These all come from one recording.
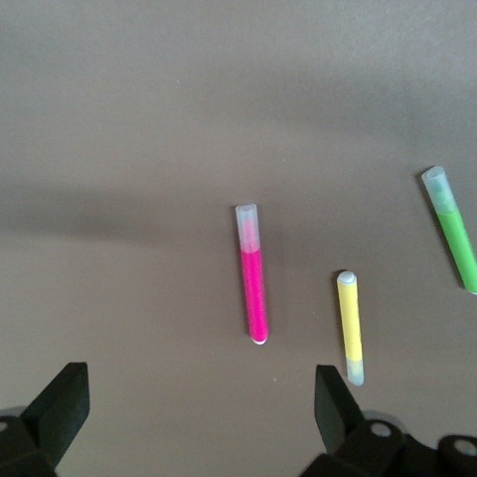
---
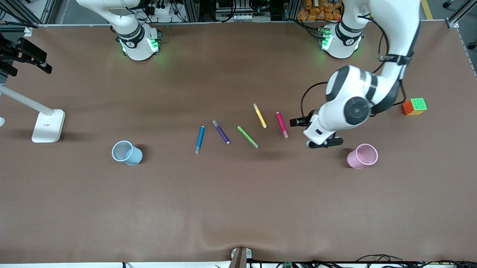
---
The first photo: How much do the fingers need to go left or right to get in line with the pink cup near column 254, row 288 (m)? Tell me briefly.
Maybe 0.034 m to the right.
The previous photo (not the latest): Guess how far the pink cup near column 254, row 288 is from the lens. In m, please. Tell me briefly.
Maybe 0.314 m.
